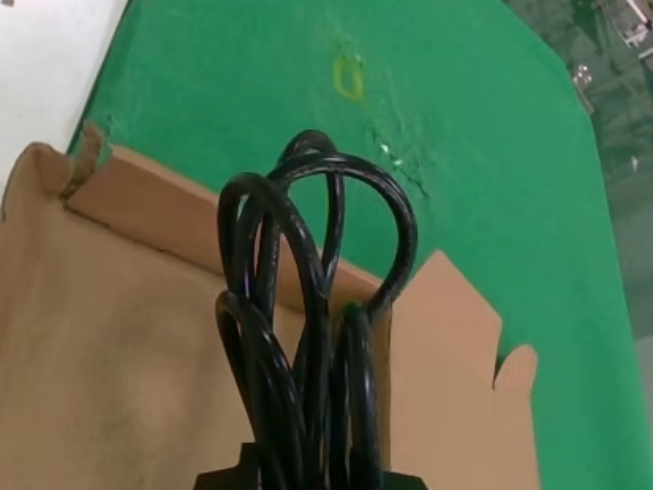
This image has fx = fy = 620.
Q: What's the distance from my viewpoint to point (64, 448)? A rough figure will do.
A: 25 cm.
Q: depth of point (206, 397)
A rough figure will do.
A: 31 cm.
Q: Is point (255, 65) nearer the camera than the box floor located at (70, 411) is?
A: Nope.
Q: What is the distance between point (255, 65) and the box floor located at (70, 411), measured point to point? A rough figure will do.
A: 26 cm.
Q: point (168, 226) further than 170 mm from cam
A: Yep.
